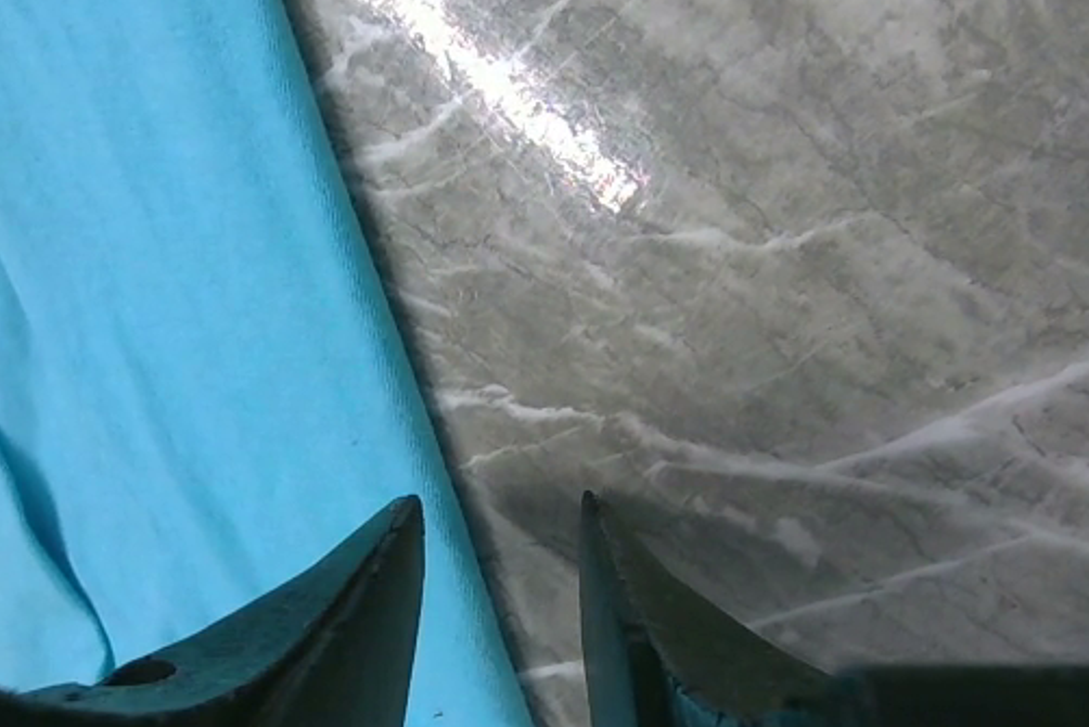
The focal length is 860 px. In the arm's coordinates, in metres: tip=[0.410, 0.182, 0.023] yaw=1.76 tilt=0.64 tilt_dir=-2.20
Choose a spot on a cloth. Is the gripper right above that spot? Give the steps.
Cloth: pixel (81, 222)
Going straight down, the gripper lands at: (521, 495)
Gap right in the image ≈ -0.105 m
Gap up in the image ≈ 0.041 m
Image right, in the arm's axes = (cos(yaw), sin(yaw)) = (cos(1.76), sin(1.76)) = (-0.188, 0.982)
Image up, in the arm's axes = (-sin(yaw), cos(yaw)) = (-0.982, -0.188)
Move = gap right × image right + gap up × image up = -0.105 × (-0.188, 0.982) + 0.041 × (-0.982, -0.188) = (-0.021, -0.111) m
New position = tip + move = (0.410, 0.182) + (-0.021, -0.111) = (0.389, 0.071) m
Distance to move = √((-0.021)² + (-0.111)²) = 0.113 m
Lined up (within 0.02 m)? 0.113 ≥ 0.02, so no
